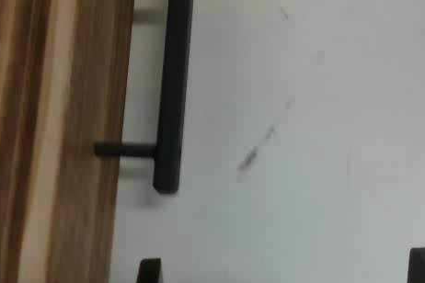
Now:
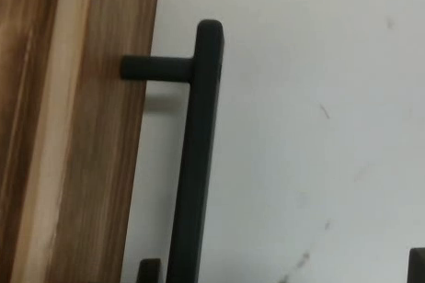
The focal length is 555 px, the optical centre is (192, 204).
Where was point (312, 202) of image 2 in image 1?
[276, 86]
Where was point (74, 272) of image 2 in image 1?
[84, 125]
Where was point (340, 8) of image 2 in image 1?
out of view
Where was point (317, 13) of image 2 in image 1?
out of view
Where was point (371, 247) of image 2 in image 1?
[324, 118]
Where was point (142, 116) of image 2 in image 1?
[132, 24]
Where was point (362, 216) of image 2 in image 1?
[317, 94]
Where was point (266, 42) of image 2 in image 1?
out of view
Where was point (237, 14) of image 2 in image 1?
out of view
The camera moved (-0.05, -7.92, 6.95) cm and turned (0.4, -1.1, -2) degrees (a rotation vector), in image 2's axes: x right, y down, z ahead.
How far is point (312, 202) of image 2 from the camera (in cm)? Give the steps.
Same point in image 1: (276, 86)
Lens distortion: small
With the camera's turn undone = (276, 86) rotated by (-0.4, 1.1, 2) degrees = (291, 93)
Disparity in y = 93 - 202 = -109 px
Pixels from centre = 93 - 204 = -111 px
Depth = (focal length · move down - pixels from centre · move ahead) / disparity = (555 · (-7.92) - (-111) · 6.95) / (-109) = (-4395.6 - (-771.45)) / (-109) = -3624.15 / (-109) = 33.2 cm
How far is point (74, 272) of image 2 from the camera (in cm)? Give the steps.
Same point in image 1: (84, 125)
Lens distortion: small
With the camera's turn undone = (84, 125) rotated by (-0.4, 1.1, 2) degrees = (98, 126)
Disparity in y = 126 - 272 = -146 px
Pixels from centre = 126 - 204 = -78 px
Depth = (focal length · move down - pixels from centre · move ahead) / disparity = (555 · (-7.92) - (-78) · 6.95) / (-146) = (-4395.6 - (-542.1)) / (-146) = -3853.5 / (-146) = 26.4 cm
